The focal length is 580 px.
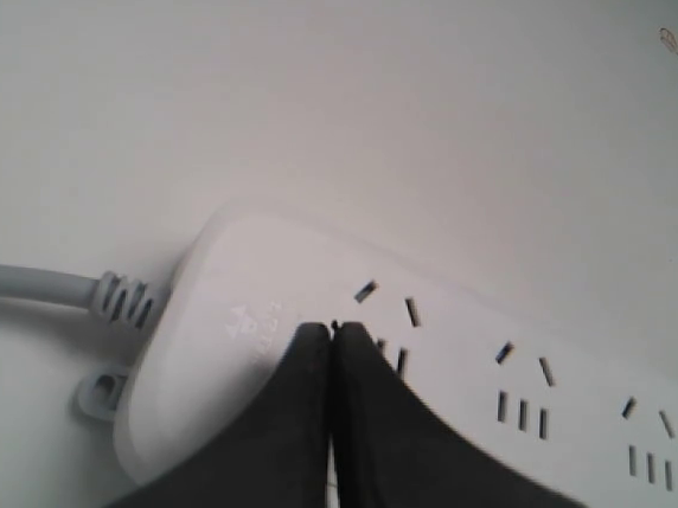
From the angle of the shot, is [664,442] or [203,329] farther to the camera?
[664,442]

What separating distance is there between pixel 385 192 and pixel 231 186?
5.7 centimetres

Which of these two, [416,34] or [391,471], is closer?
[391,471]

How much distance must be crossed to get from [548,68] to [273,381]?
0.248m

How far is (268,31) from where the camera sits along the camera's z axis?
21.6cm

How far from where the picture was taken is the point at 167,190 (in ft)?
0.552

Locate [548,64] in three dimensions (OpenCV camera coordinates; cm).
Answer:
(10.1, -9.2, 28.5)

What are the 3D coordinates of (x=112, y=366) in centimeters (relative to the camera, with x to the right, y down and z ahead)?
(-5.3, 2.6, 13.7)

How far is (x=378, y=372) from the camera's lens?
0.095 metres

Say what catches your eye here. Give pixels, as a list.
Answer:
- grey cord (17, 283)

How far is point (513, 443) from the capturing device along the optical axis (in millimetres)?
157

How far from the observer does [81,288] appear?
0.129m

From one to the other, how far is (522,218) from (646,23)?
19.4 cm

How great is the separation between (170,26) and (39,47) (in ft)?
0.143

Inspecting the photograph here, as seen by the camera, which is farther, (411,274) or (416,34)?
(416,34)

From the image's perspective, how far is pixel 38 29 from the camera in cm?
17.3

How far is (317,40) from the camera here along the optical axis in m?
0.226

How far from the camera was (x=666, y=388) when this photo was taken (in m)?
0.181
